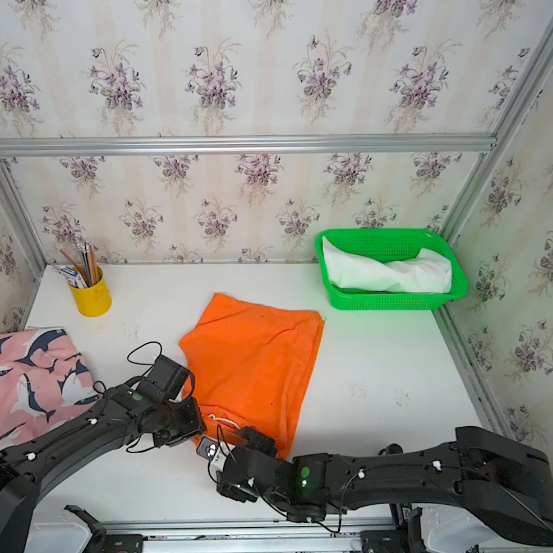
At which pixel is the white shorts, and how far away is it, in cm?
(426, 270), 109.7 cm
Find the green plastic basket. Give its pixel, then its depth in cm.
(386, 247), 122.8 cm
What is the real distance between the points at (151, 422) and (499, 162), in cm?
100.5
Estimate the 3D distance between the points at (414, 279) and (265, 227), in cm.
43.1
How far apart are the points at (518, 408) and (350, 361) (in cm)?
38.3
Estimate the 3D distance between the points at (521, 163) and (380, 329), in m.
0.493
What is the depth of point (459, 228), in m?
1.149
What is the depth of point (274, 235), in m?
1.208
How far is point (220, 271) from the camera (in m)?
1.247
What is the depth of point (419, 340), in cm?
106.5
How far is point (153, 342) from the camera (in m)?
0.749
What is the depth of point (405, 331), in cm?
108.4
